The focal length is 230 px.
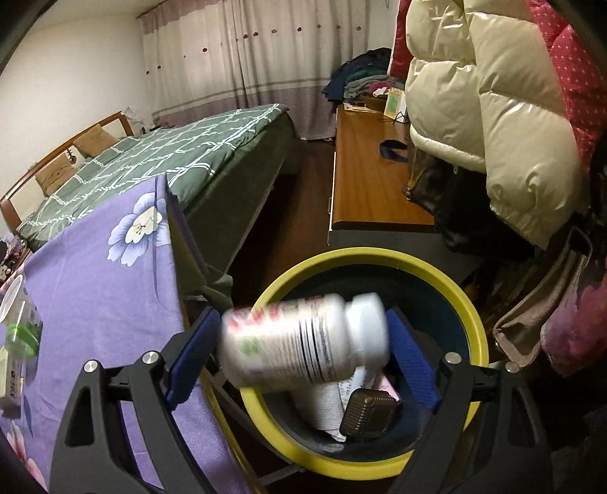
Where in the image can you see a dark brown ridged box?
[370, 412]

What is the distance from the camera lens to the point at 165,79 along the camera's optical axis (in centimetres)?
211.8

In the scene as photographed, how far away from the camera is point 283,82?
216.7cm

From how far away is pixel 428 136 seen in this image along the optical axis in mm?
244

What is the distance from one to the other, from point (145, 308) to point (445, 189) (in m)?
0.41

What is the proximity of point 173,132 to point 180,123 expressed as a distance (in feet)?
3.68

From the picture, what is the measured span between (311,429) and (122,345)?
0.24m

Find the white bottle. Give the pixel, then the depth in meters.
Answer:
(304, 342), 0.095 meters

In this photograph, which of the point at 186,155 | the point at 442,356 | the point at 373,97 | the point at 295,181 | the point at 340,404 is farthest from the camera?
the point at 295,181

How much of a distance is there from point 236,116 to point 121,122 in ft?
5.92

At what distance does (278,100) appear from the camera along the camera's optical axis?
2.31 m

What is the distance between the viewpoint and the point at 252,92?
2279 mm

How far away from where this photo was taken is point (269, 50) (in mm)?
1917

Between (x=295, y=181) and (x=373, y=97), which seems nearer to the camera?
(x=373, y=97)

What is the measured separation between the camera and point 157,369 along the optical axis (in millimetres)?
61

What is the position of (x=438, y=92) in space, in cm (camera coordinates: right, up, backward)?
(15.6, 17.6, -18.6)

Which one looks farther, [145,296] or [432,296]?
[432,296]

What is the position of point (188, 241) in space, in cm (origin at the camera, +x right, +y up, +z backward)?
(-26.2, 1.6, -50.0)

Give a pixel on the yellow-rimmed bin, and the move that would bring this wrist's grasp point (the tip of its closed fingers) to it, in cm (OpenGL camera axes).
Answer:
(474, 327), offset (16.6, -4.0, -4.0)

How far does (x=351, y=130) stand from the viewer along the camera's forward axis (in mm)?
1031
